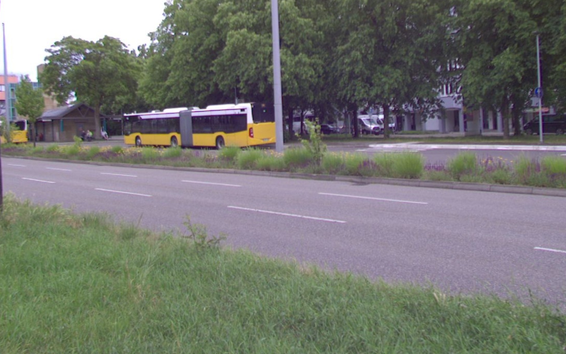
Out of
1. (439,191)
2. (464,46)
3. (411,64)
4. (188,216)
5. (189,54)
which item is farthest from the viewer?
(189,54)

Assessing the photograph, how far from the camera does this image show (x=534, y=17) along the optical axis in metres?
31.0

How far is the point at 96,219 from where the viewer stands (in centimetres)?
996

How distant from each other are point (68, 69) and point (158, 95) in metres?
25.5

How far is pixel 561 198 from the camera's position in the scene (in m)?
11.9

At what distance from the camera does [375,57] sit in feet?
118

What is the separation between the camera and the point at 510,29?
29.0 m

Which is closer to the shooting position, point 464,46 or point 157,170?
point 157,170

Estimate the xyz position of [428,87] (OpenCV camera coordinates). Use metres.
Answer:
(10.01, -6.01, 35.02)

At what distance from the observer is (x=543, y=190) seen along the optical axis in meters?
12.4

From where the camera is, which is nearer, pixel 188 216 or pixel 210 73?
pixel 188 216

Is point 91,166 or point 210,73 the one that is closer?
point 91,166

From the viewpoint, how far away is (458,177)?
14243 millimetres

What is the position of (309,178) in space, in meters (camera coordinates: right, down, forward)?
(0.91, 0.04, 17.61)

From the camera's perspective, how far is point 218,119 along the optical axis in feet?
115

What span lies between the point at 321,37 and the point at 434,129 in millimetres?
32745

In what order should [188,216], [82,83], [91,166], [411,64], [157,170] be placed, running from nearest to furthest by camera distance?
1. [188,216]
2. [157,170]
3. [91,166]
4. [411,64]
5. [82,83]

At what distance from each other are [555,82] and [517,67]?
409 centimetres

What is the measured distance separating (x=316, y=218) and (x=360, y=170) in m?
6.92

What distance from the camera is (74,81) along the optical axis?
5842 centimetres

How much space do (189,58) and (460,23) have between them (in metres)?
20.9

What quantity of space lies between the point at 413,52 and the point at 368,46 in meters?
3.07

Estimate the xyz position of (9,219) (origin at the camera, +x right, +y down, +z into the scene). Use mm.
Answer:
(-4450, 669, 8497)
